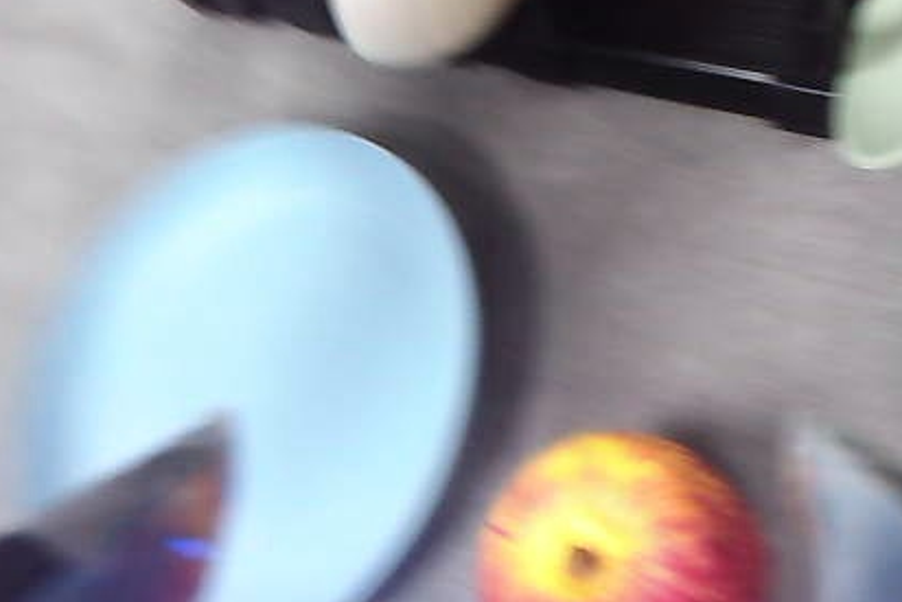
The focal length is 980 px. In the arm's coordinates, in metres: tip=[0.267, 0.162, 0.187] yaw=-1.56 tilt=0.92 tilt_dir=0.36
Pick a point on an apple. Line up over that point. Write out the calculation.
Apple: at (622, 574)
Spot straight below the gripper: (728, 579)
Error right in the image: about -0.023 m
Error up in the image: about 0.000 m
Image right, in the arm's axes = (cos(yaw), sin(yaw)) = (cos(-1.56), sin(-1.56)) = (0.011, -1.000)
Image up, in the arm's axes = (-sin(yaw), cos(yaw)) = (1.000, 0.011)
Move = error right * image right + error up * image up = -0.023 * (0.011, -1.000) + 0.000 * (1.000, 0.011) = (0.000, 0.023) m
New position = tip + move = (0.267, 0.162) + (0.000, 0.023) = (0.267, 0.185) m
Length of the move = sqrt(0.000^2 + 0.023^2) = 0.023 m
Lined up already (within 0.02 m)? 0.023 >= 0.02, so no
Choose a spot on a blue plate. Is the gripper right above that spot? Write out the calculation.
Blue plate: at (248, 386)
Spot straight below the gripper: (728, 579)
Error right in the image: about -0.187 m
Error up in the image: about 0.087 m
Image right, in the arm's axes = (cos(yaw), sin(yaw)) = (cos(-1.56), sin(-1.56)) = (0.011, -1.000)
Image up, in the arm's axes = (-sin(yaw), cos(yaw)) = (1.000, 0.011)
Move = error right * image right + error up * image up = -0.187 * (0.011, -1.000) + 0.087 * (1.000, 0.011) = (0.085, 0.188) m
New position = tip + move = (0.267, 0.162) + (0.085, 0.188) = (0.352, 0.350) m
Length of the move = sqrt(0.085^2 + 0.188^2) = 0.206 m
Lined up (within 0.02 m)? 0.206 >= 0.02, so no
